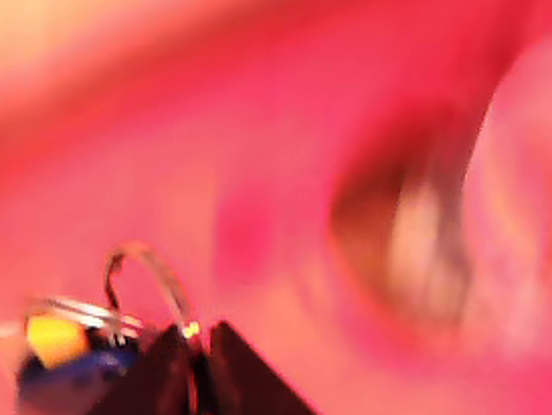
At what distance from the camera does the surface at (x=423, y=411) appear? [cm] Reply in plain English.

Seen from the camera, the surface at (x=423, y=411) lies at a depth of 35.2cm.

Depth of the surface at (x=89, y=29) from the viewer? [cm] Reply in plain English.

Measured from the camera, the surface at (x=89, y=29) is 34.2cm away.

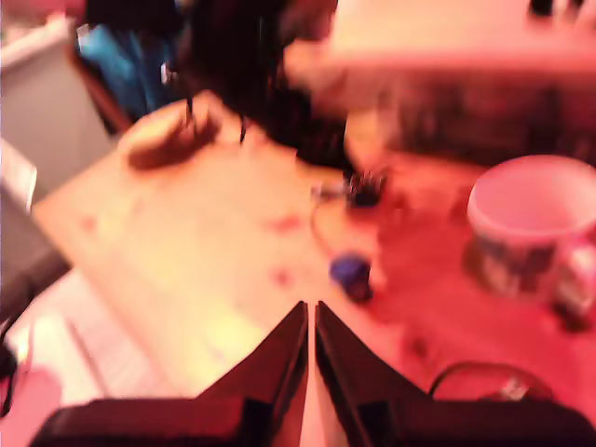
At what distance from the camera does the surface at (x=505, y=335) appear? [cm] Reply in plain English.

Seen from the camera, the surface at (x=505, y=335) lies at a depth of 31.5cm.

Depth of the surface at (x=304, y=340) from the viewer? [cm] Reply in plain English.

Measured from the camera, the surface at (x=304, y=340) is 10.7cm away.

